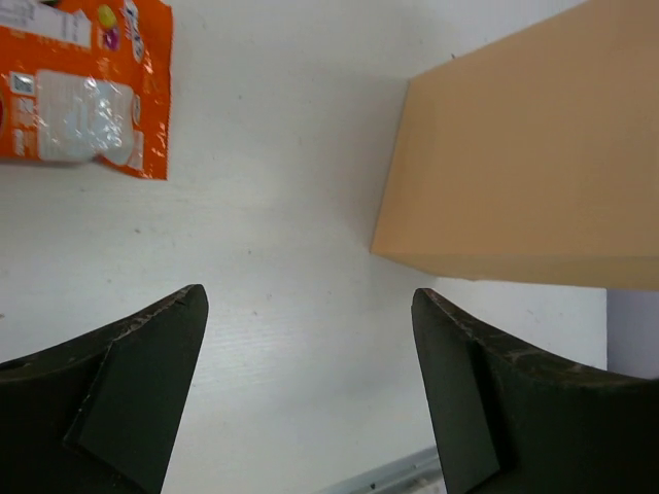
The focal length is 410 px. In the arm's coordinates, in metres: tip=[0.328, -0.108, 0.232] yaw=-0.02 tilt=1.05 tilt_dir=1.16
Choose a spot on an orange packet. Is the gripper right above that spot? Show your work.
Orange packet: pixel (85, 62)
Spot straight below the gripper: (173, 281)
Gap right in the picture ≈ -0.068 m
Gap up in the picture ≈ 0.146 m
Picture right, in the arm's axes = (cos(yaw), sin(yaw)) = (cos(-0.02), sin(-0.02)) = (1.000, -0.020)
Picture up, in the arm's axes = (-sin(yaw), cos(yaw)) = (0.020, 1.000)
Move = gap right × picture right + gap up × picture up = -0.068 × (1.000, -0.020) + 0.146 × (0.020, 1.000) = (-0.065, 0.147) m
Target = tip + move = (0.328, -0.108) + (-0.065, 0.147) = (0.263, 0.039) m
Distance to move = √((-0.065)² + 0.147²) = 0.161 m
Lined up (within 0.02 m)? 0.161 ≥ 0.02, so no
